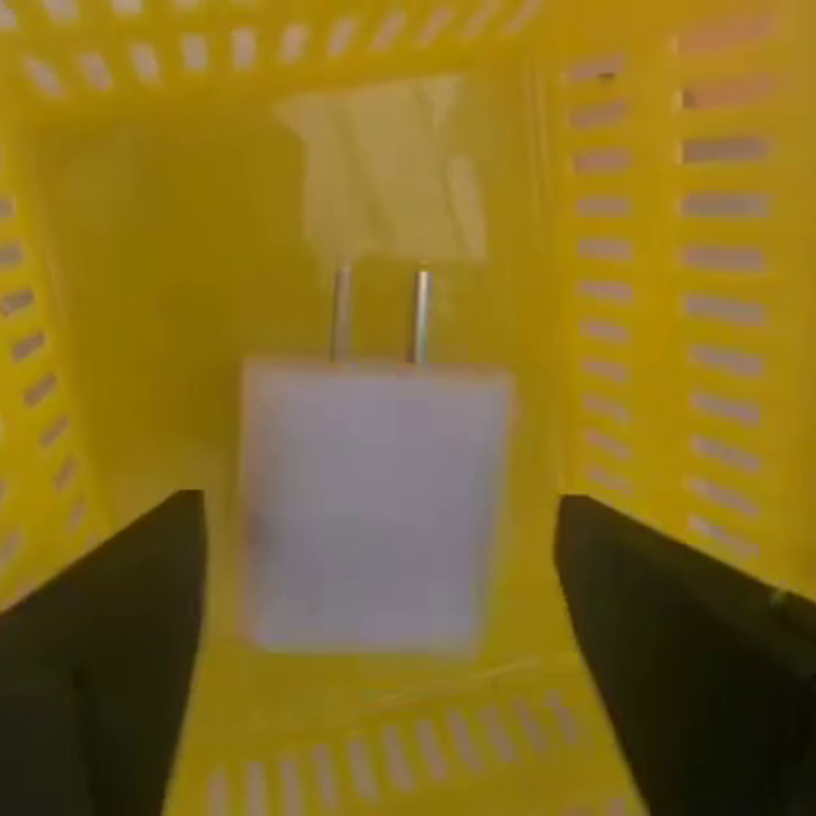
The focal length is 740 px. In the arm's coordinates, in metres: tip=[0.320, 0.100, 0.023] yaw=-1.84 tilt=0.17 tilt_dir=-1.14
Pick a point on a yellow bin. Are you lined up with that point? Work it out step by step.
Yellow bin: pixel (687, 295)
Going straight down, the gripper lands at: (393, 530)
Error right in the image ≈ 0.046 m
Error up in the image ≈ 0.033 m
Image right, in the arm's axes = (cos(yaw), sin(yaw)) = (cos(-1.84), sin(-1.84)) = (-0.266, -0.964)
Image up, in the arm's axes = (-sin(yaw), cos(yaw)) = (0.964, -0.266)
Move = error right * image right + error up * image up = 0.046 * (-0.266, -0.964) + 0.033 * (0.964, -0.266) = (0.020, -0.053) m
Target = tip + move = (0.320, 0.100) + (0.020, -0.053) = (0.340, 0.047) m
Distance to move = sqrt(0.020^2 + (-0.053)^2) = 0.057 m
Lined up (within 0.02 m)? 0.057 >= 0.02, so no
